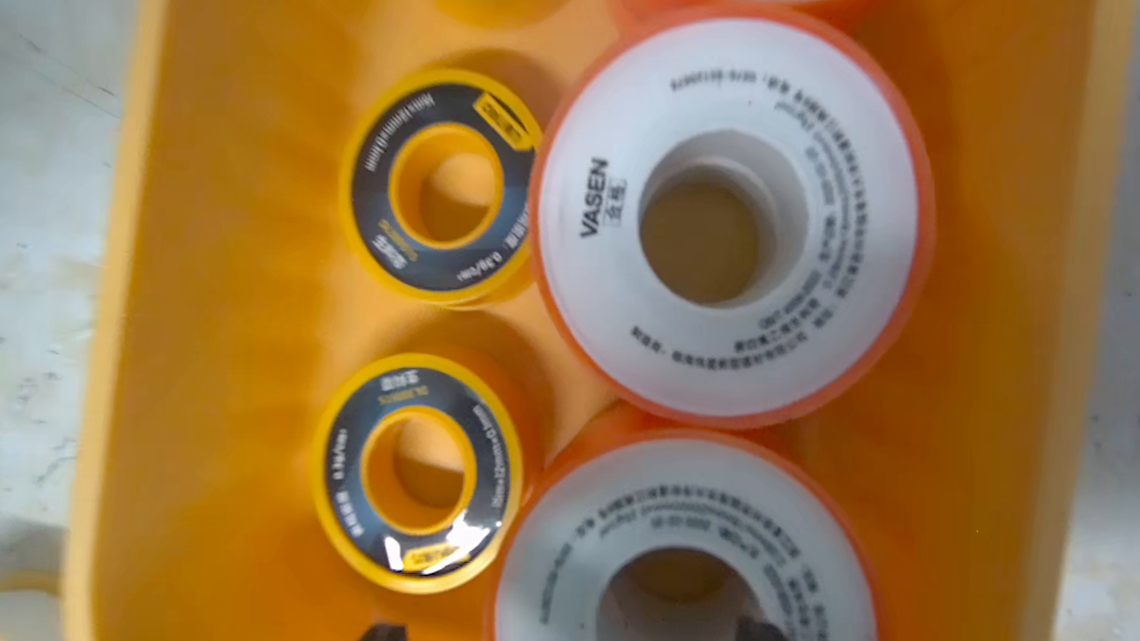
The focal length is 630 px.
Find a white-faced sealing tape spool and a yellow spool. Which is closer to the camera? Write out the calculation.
White-faced sealing tape spool: at (738, 101), depth ≈ 11.0 cm
Yellow spool: at (415, 543), depth ≈ 14.6 cm
Depths: 11.0 < 14.6
Closer: white-faced sealing tape spool
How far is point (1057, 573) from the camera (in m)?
0.09
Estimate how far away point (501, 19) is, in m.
0.16
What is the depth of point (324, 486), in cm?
15.0
